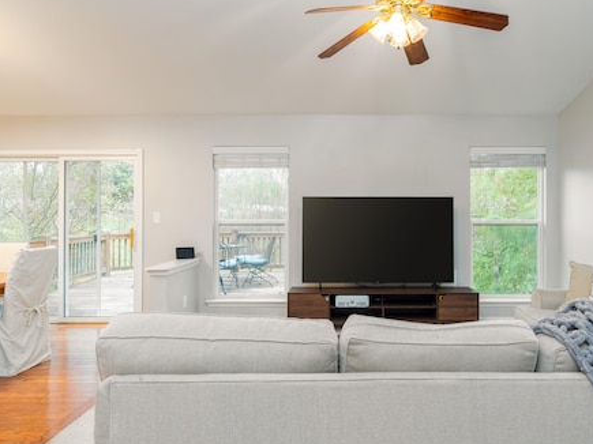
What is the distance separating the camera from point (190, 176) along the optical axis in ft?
16.3

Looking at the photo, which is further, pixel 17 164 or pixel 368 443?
pixel 17 164

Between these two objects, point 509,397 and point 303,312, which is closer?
point 509,397

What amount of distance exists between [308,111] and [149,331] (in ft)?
12.5

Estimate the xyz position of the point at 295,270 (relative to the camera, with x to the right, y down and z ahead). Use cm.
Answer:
(-1, 52, 493)

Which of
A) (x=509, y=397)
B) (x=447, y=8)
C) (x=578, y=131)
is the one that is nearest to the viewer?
(x=509, y=397)

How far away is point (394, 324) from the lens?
1.47m

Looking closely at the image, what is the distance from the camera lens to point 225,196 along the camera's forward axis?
5.09m

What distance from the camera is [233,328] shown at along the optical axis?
4.64 ft

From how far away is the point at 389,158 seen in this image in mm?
4850

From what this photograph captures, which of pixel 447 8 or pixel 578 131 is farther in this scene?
pixel 578 131

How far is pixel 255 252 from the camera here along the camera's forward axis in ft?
16.7

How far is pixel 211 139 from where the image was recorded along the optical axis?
16.3 feet

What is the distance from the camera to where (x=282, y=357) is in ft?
4.46

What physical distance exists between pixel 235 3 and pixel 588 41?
9.60 ft

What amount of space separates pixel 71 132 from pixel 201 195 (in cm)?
160

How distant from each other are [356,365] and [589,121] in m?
4.12

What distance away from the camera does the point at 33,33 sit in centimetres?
371

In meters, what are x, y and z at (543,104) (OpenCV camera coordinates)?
(2.55, -1.22, 4.60)

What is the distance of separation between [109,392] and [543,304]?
3.31m

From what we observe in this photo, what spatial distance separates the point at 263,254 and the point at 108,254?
1759mm

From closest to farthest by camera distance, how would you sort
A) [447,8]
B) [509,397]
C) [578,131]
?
1. [509,397]
2. [447,8]
3. [578,131]

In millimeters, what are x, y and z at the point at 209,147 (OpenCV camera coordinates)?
(-957, -822, 4966)
